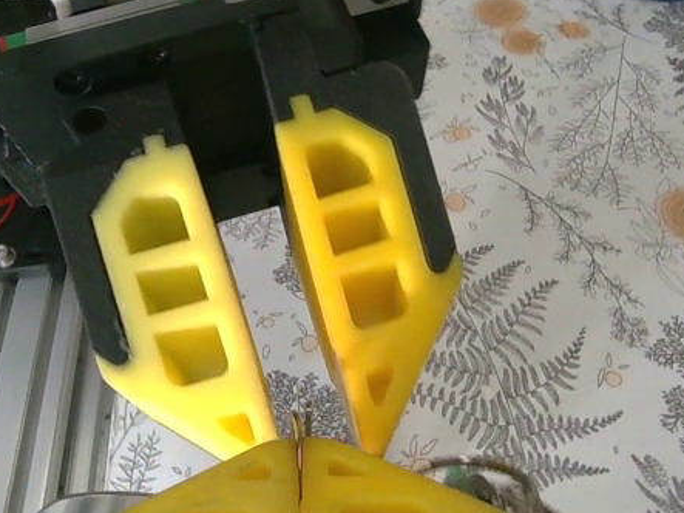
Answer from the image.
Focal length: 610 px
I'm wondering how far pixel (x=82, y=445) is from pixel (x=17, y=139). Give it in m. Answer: approx 0.219 m
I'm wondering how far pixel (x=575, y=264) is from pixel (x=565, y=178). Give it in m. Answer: approx 0.062 m
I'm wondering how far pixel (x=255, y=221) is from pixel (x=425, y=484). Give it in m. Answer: approx 0.293 m
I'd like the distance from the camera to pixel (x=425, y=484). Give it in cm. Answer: I'd say 7.6 cm.
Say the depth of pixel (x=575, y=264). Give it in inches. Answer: Depth: 12.9 in.
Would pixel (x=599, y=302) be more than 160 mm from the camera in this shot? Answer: Yes
